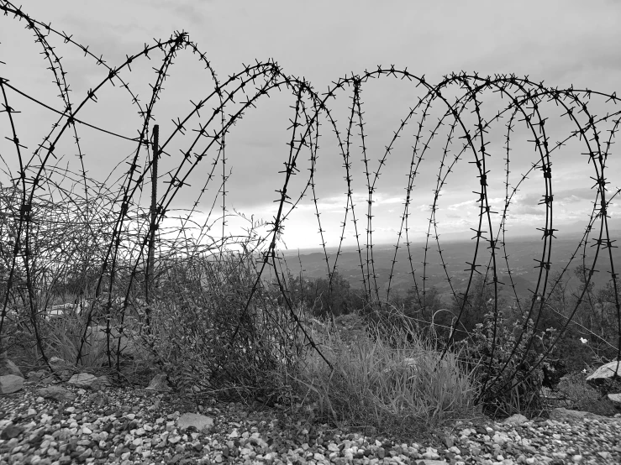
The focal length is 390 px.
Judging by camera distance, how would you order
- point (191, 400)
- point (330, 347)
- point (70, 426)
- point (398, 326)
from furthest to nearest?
point (398, 326) → point (330, 347) → point (191, 400) → point (70, 426)

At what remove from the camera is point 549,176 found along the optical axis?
2975 millimetres

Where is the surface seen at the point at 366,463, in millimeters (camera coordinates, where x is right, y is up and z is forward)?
(319, -1312, 2191)

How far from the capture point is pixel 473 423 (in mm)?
2752

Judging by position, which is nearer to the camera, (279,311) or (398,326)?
(279,311)

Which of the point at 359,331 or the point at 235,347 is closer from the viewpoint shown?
the point at 235,347

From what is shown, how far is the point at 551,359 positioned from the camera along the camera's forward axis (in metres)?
3.82

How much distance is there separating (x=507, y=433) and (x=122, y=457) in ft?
7.93

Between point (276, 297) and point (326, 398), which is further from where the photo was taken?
point (276, 297)

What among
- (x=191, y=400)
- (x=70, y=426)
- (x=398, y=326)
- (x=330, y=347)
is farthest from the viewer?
(x=398, y=326)

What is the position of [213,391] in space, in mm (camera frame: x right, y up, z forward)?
(-662, -1081, 2625)

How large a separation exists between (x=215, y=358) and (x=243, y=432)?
0.68m

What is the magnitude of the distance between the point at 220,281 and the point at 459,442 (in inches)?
82.1

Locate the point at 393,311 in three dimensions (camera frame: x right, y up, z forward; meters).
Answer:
(1.02, -0.98, 4.76)

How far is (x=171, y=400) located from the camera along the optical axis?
272 cm

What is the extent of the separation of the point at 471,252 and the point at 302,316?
5.45 feet

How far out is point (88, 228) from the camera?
173 inches

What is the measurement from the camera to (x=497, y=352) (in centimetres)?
355

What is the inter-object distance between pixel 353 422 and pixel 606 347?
5.19m

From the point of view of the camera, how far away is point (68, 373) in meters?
3.06

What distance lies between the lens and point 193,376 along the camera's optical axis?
265 centimetres

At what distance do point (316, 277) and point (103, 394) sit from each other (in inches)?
168

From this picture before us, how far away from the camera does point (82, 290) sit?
4949 millimetres
